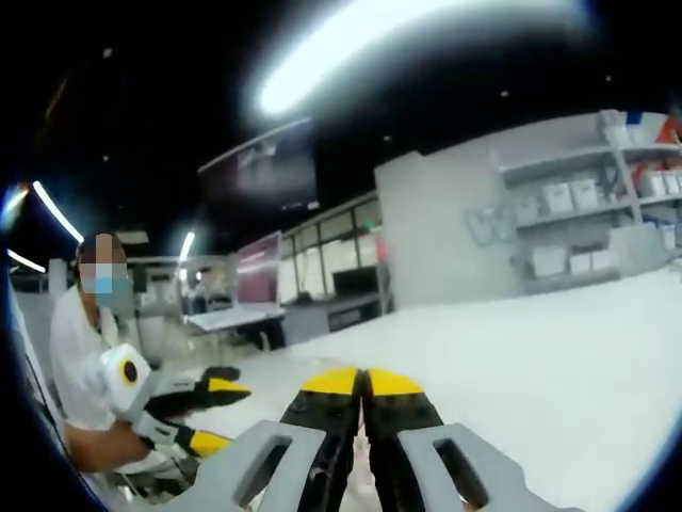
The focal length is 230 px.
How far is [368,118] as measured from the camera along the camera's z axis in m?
2.216

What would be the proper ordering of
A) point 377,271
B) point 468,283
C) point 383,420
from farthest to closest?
1. point 377,271
2. point 468,283
3. point 383,420

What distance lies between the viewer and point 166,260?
3.812 m

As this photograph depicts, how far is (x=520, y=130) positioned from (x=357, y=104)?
2069mm

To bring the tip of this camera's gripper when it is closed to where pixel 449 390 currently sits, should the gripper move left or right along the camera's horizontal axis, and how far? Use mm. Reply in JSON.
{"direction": "right", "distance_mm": 137}

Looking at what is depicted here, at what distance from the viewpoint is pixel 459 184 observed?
8.348 ft

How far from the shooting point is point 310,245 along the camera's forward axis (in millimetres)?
4891

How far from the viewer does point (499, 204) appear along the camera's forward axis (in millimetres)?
2257

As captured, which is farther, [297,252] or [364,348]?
[297,252]

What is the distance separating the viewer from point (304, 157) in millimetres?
662

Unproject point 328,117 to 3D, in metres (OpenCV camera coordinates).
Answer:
(-0.312, -1.666, 2.159)

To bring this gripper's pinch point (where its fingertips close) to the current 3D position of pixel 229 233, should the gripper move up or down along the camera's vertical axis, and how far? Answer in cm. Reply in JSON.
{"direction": "up", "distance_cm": 17.4}

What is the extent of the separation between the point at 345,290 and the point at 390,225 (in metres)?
1.173

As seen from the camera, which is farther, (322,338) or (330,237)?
(330,237)

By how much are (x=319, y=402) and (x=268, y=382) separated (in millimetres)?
427

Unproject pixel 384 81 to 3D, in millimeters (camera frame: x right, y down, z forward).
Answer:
(271, -1777, 1647)

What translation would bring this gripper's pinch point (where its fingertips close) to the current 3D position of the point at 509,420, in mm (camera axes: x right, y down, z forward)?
(173, 132, 45)

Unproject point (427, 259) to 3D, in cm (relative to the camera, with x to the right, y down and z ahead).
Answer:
(92.4, -6.2, 281.1)

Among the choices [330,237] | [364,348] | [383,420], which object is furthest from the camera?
[330,237]

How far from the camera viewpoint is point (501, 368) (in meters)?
0.314

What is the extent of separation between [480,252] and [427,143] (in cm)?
158.1

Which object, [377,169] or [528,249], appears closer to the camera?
[528,249]

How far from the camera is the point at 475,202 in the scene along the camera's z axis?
243.9 centimetres

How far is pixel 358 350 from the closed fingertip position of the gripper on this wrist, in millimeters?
517

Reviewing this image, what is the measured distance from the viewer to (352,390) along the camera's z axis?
0.082 m

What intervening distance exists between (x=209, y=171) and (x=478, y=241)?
270.3cm

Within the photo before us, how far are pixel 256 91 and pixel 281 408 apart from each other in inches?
94.15
